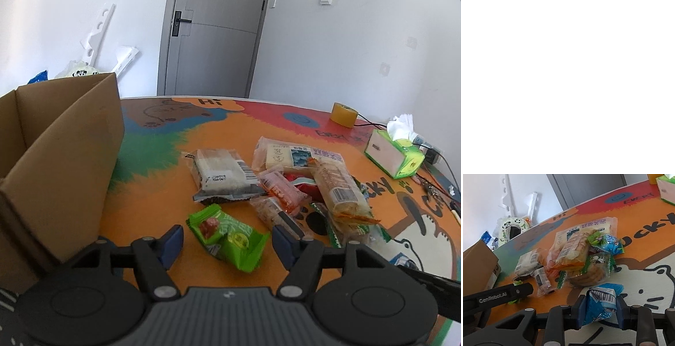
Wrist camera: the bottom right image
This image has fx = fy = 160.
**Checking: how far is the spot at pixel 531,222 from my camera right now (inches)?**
70.0 inches.

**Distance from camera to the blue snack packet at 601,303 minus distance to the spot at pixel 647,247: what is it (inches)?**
-3.7 inches.

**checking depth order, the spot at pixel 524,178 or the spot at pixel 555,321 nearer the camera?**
The spot at pixel 555,321.

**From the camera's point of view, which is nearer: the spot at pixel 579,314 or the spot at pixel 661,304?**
The spot at pixel 579,314.

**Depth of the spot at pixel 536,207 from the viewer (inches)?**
75.1 inches.

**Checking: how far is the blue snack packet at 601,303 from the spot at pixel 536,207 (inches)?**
76.9 inches.

